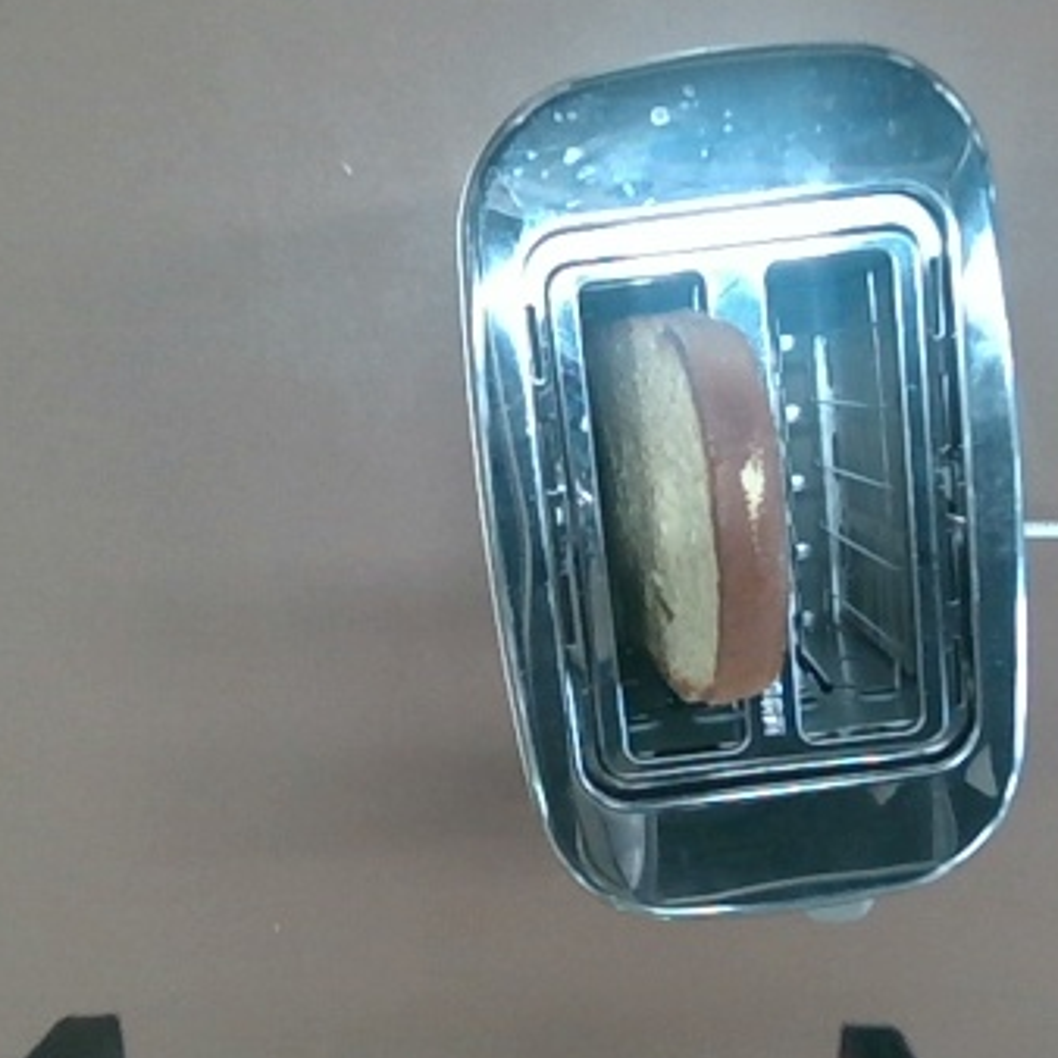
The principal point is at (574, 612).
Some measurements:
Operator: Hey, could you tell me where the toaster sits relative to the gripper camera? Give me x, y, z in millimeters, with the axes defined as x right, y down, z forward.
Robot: [60, -113, 329]
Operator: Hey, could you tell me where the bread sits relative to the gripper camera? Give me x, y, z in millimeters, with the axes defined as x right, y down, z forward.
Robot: [29, -43, 308]
